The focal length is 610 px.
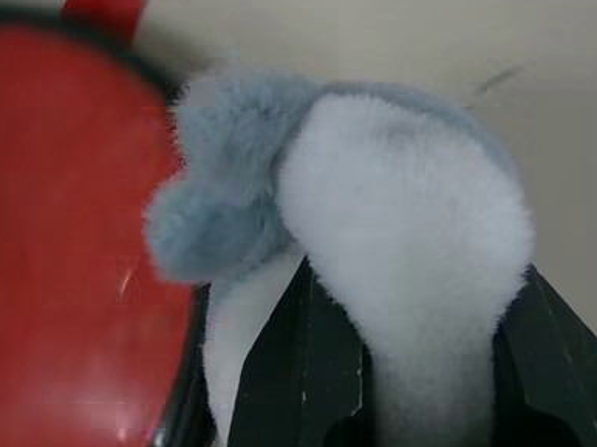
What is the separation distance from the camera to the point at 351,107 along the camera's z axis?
76 millimetres

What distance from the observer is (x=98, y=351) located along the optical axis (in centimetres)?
16.6

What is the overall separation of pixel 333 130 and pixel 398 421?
1.32 inches

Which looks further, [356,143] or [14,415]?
[14,415]

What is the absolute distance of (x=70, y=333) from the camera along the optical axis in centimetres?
16.8

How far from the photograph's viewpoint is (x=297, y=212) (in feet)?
0.243

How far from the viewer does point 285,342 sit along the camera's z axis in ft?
0.222

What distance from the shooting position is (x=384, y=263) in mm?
66

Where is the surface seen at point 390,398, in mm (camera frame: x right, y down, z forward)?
(10, 18, 65)

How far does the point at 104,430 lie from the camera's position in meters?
0.161

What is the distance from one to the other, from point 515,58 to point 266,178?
0.432 feet

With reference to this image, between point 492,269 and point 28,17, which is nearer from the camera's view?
point 492,269

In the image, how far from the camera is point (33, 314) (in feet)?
0.559

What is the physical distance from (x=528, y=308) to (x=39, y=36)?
0.165 meters

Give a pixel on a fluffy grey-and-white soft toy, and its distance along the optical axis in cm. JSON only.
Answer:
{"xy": [370, 212], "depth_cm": 6.7}

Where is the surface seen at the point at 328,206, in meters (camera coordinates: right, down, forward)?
(0.003, -0.002, 0.070)
